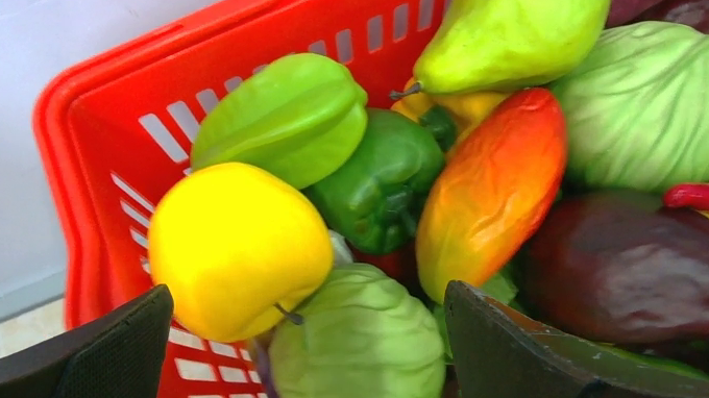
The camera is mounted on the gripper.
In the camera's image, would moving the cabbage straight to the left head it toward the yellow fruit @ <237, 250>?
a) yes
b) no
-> a
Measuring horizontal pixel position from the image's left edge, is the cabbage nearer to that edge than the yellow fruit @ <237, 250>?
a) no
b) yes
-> a
